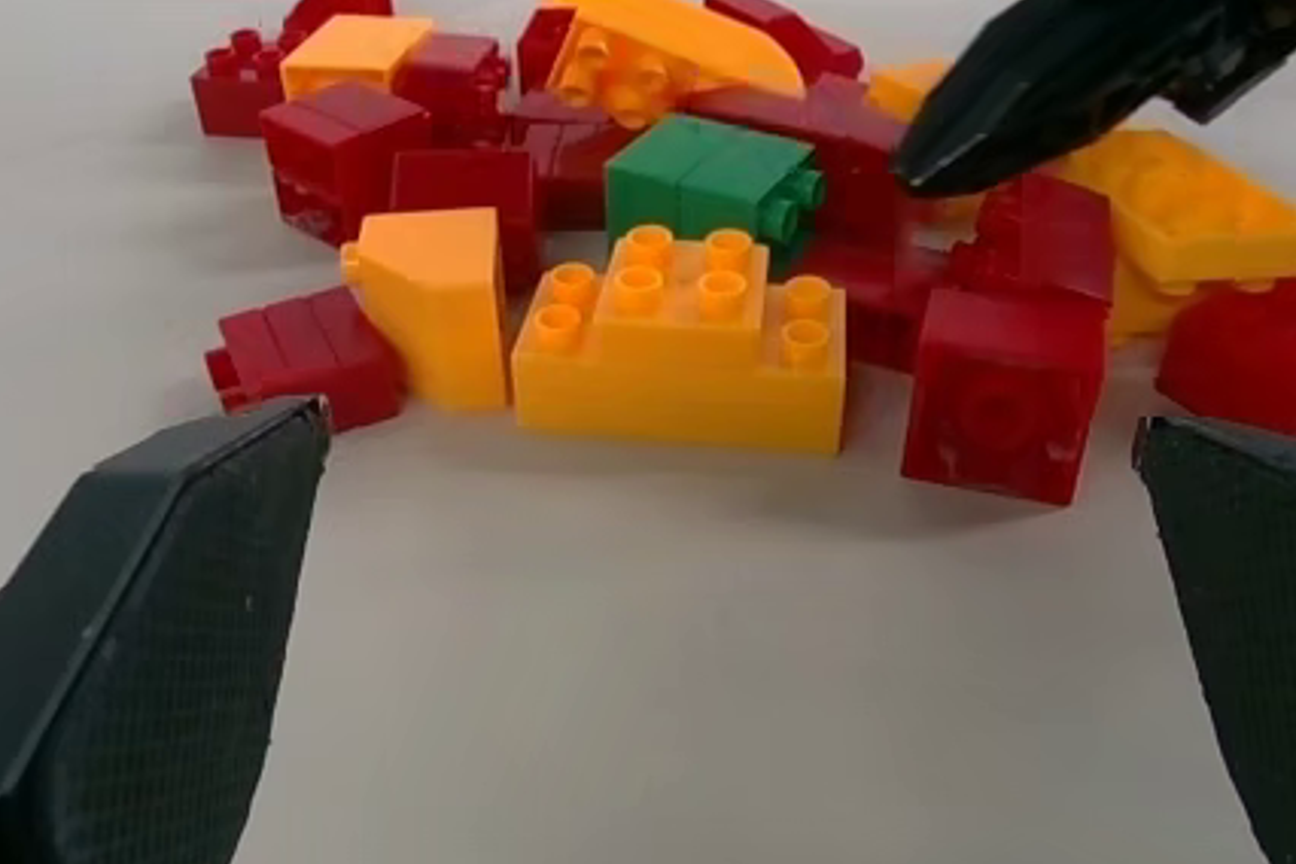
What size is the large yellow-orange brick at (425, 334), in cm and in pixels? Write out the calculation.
Actual span ≈ 3.6 cm
Opposite edges: (418, 215), (429, 400)
Span in the image = √((429 - 418)² + (400 - 215)²) = 185 px
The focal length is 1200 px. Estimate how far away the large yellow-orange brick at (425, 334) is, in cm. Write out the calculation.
Depth = focal length · actual span / span in the image = 1200 · 3.6 / 185 = 23.4 cm
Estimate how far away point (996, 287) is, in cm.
21.9
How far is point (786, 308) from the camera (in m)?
0.23
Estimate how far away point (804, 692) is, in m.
0.18
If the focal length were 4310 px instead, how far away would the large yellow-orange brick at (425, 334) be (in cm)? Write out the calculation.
Depth = focal length · actual span / span in the image = 4310 · 3.6 / 185 = 83.9 cm
